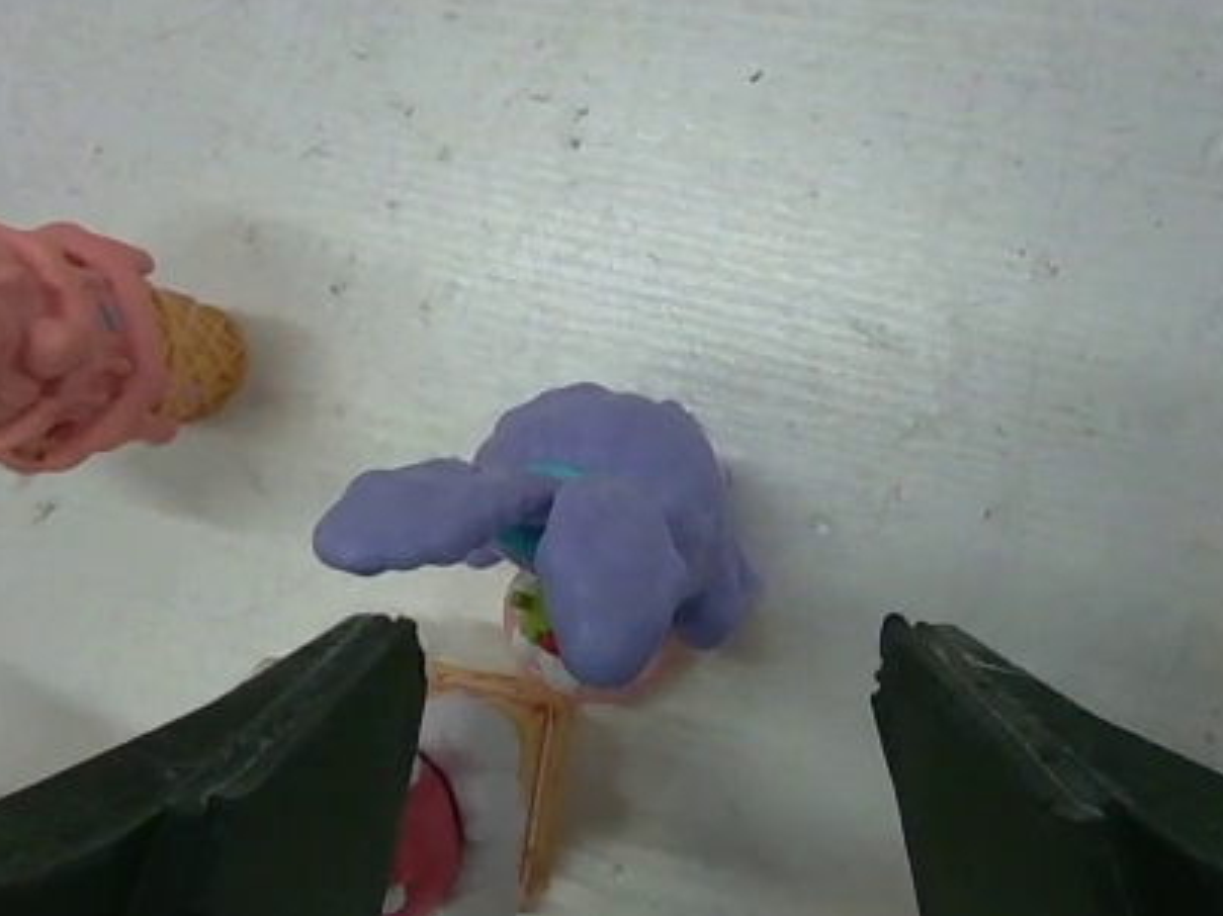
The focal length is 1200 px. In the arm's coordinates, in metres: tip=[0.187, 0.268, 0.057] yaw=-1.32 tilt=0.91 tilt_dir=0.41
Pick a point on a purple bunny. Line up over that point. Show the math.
Purple bunny: pixel (596, 483)
Going straight down, the gripper lands at: (632, 598)
Offset right in the picture ≈ -0.001 m
Offset up in the picture ≈ 0.014 m
Picture right, in the arm's axes = (cos(yaw), sin(yaw)) = (cos(-1.32), sin(-1.32)) = (0.248, -0.969)
Picture up, in the arm's axes = (-sin(yaw), cos(yaw)) = (0.969, 0.248)
Move = offset right × picture right + offset up × picture up = -0.001 × (0.248, -0.969) + 0.014 × (0.969, 0.248) = (0.013, 0.004) m
Goal = tip + move = (0.187, 0.268) + (0.013, 0.004) = (0.200, 0.272) m
Length of the move = √(0.013² + 0.004²) = 0.014 m
Lined up to begin with (within 0.02 m)? 0.014 < 0.02, so yes
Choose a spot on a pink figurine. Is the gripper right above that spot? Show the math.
Pink figurine: pixel (31, 347)
Going straight down, the gripper lands at: (632, 598)
Offset right in the picture ≈ -0.082 m
Offset up in the picture ≈ 0.032 m
Picture right, in the arm's axes = (cos(yaw), sin(yaw)) = (cos(-1.32), sin(-1.32)) = (0.248, -0.969)
Picture up, in the arm's axes = (-sin(yaw), cos(yaw)) = (0.969, 0.248)
Move = offset right × picture right + offset up × picture up = -0.082 × (0.248, -0.969) + 0.032 × (0.969, 0.248) = (0.011, 0.087) m
Goal = tip + move = (0.187, 0.268) + (0.011, 0.087) = (0.198, 0.355) m
Length of the move = √(0.011² + 0.087²) = 0.088 m
Lined up (within 0.02 m)? 0.088 ≥ 0.02, so no
